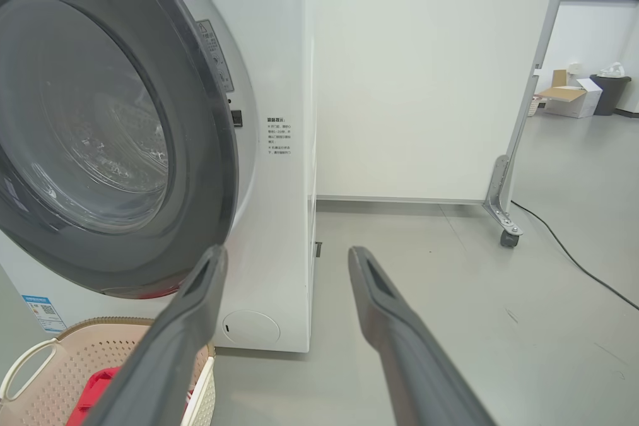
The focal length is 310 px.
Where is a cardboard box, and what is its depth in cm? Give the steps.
Location: (571, 101)
Edge pixels: (548, 88), (596, 106)
Apparent span = sqrt((596 - 548)^2 + (106 - 88)^2) = 51 px
Actual span: about 36.8 cm
Depth = focal length * actual span / apparent span = 310 * 36.8 / 51 = 223.7 cm
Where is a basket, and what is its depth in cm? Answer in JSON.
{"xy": [91, 348], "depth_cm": 53.1}
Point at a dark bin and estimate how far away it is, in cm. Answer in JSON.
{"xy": [613, 84], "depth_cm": 215.8}
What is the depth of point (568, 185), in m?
1.207
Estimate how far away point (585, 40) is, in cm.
222.9
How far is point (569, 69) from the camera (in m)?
2.340
